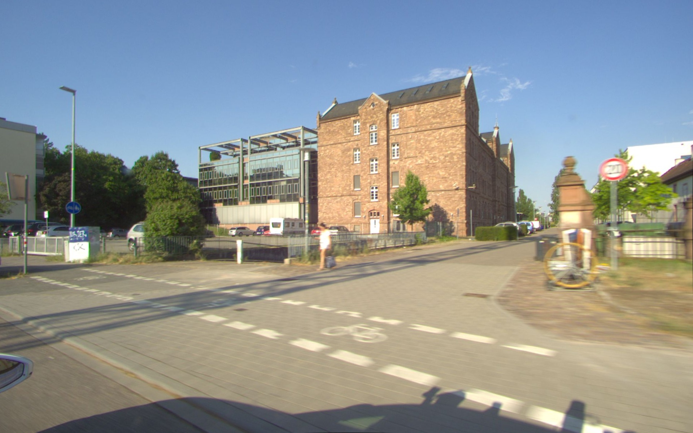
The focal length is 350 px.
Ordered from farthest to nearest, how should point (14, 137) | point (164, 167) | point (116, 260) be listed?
point (164, 167) > point (14, 137) > point (116, 260)

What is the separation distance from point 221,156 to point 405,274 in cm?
6824

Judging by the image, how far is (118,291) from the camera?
9.00 meters

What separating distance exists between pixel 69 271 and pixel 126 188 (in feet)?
179

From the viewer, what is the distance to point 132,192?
60.7 meters

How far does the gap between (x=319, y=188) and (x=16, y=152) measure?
4203cm

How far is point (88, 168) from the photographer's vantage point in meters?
57.6

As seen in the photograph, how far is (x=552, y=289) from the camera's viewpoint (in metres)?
8.24

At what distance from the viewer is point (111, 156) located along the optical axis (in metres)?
77.3

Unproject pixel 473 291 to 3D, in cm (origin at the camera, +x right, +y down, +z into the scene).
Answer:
(307, 160, 860)

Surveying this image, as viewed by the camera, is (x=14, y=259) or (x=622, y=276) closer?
(x=622, y=276)

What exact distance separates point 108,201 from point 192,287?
66377 millimetres

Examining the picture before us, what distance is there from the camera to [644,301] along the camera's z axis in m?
6.75

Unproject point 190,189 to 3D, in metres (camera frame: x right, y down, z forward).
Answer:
(-28.20, -5.81, 64.02)

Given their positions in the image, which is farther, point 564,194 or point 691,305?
point 564,194

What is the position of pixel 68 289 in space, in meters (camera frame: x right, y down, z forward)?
(-7.42, 1.70, 9.43)

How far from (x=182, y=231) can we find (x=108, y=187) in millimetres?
48719

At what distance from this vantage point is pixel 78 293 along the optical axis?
28.9 ft

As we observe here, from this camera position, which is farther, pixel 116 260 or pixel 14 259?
pixel 14 259

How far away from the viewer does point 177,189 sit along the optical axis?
207 ft

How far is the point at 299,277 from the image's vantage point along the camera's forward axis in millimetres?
11148

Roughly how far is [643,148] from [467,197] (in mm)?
35260

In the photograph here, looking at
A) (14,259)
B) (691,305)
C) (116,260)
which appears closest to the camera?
(691,305)
